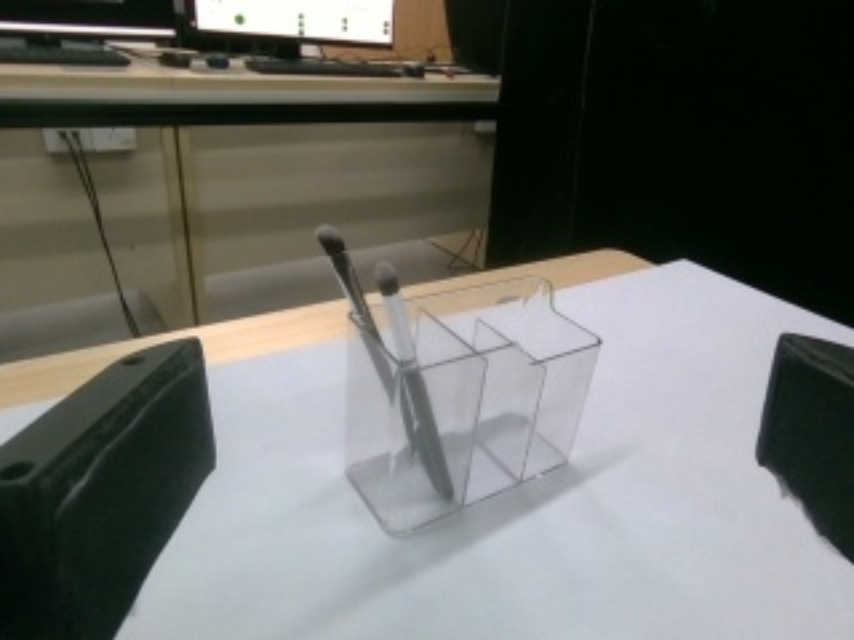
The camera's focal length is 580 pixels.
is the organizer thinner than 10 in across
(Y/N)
Y
